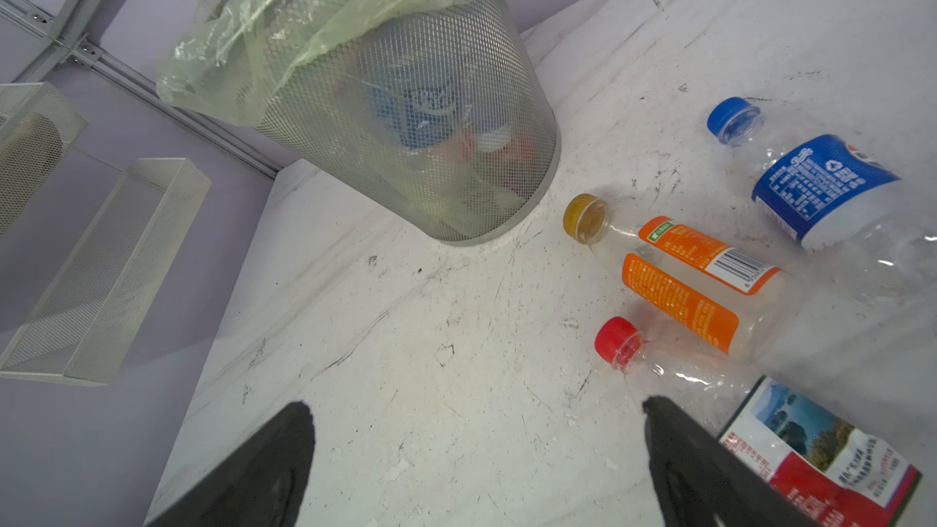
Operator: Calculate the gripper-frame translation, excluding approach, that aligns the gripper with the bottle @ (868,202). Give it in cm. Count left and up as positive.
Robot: (-21.5, 0.9)
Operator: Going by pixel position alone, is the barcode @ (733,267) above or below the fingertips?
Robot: above
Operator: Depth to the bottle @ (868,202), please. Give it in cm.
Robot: 18.8
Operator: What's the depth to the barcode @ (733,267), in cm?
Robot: 20.7
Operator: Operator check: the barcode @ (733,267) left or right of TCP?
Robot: right
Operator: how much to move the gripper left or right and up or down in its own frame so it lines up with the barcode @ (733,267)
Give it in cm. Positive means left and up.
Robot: (-15.6, -3.1)
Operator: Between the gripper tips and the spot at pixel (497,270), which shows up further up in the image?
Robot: the spot at pixel (497,270)
